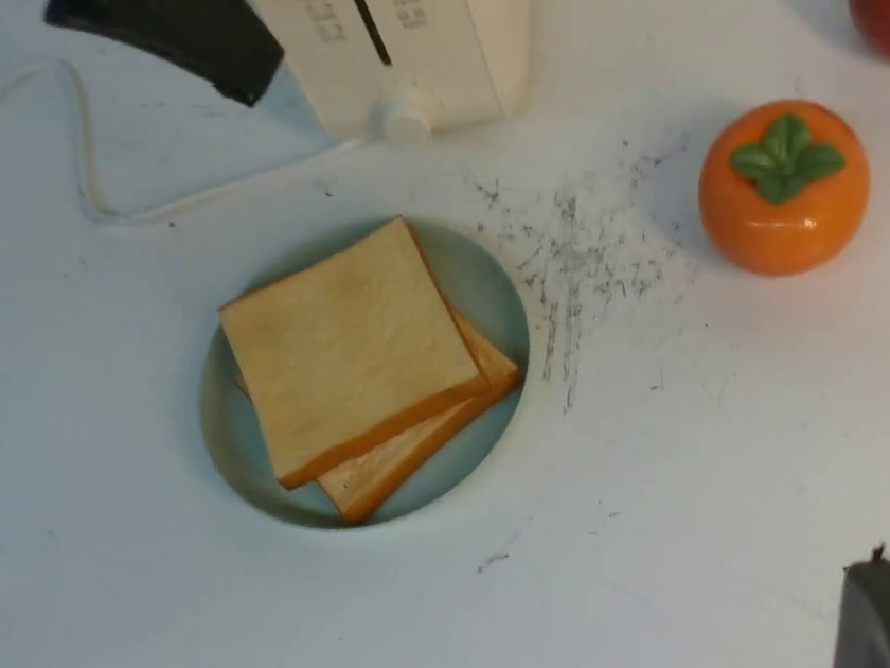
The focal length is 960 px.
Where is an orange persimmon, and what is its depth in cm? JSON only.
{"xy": [784, 189], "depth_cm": 45.6}
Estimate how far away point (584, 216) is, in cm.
54.6
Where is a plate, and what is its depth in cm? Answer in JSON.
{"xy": [478, 287], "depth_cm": 53.5}
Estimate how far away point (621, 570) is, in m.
0.456
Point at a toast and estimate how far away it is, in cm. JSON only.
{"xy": [356, 362], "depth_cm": 49.5}
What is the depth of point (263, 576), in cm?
49.3
